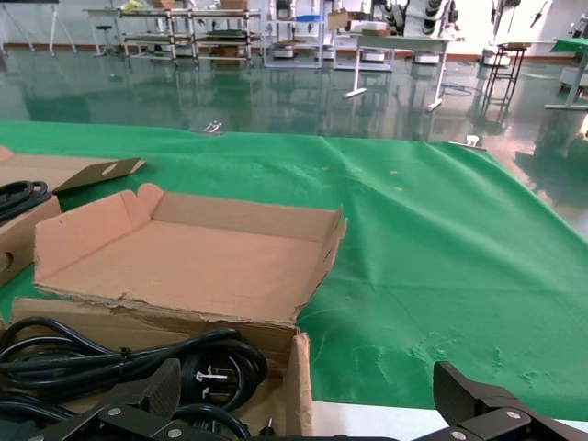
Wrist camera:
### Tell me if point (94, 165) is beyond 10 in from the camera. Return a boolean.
True

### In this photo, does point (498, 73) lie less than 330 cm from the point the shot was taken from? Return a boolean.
False

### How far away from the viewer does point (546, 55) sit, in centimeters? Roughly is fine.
452 cm

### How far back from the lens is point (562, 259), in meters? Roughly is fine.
0.40 m

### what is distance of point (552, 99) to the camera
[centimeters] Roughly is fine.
349 cm

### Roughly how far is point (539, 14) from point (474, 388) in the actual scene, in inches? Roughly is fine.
205 in

